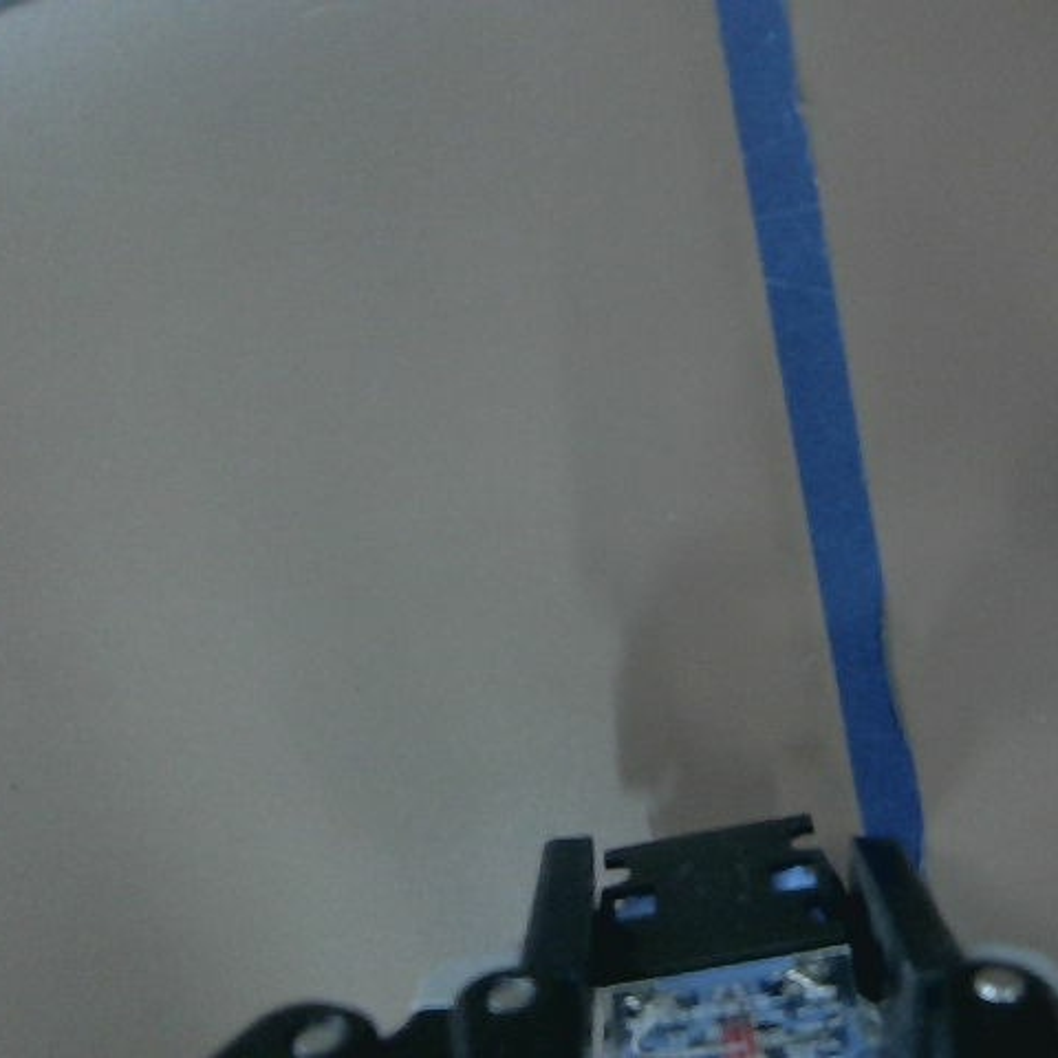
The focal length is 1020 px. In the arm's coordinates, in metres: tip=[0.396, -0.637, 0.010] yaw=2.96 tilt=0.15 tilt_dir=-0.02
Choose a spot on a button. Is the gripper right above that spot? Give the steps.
Button: at (724, 1003)
Where the gripper would land: (721, 901)
Offset right in the picture ~ 0.002 m
Offset up in the picture ~ -0.002 m
Picture right, in the arm's axes = (cos(yaw), sin(yaw)) = (cos(2.96), sin(2.96)) = (-0.984, 0.181)
Picture up, in the arm's axes = (-sin(yaw), cos(yaw)) = (-0.181, -0.984)
Move = offset right * picture right + offset up * picture up = 0.002 * (-0.984, 0.181) + (-0.002) * (-0.181, -0.984) = (-0.002, 0.002) m
New position = tip + move = (0.396, -0.637) + (-0.002, 0.002) = (0.394, -0.635) m
Length of the move = sqrt((-0.002)**2 + 0.002**2) = 0.003 m
Lined up (within 0.02 m)? 0.003 < 0.02, so yes
